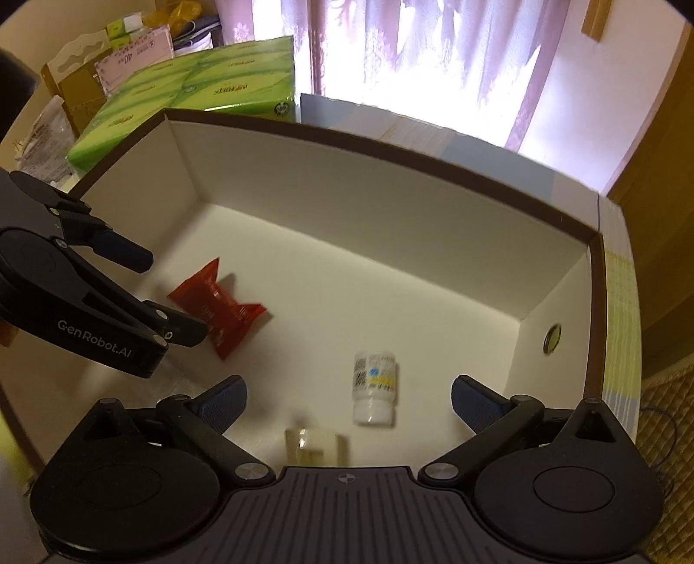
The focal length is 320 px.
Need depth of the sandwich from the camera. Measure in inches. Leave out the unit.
Not visible

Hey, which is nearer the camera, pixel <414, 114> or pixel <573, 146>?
pixel <573, 146>

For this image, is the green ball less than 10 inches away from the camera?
Not found

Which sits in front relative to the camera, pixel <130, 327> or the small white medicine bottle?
pixel <130, 327>

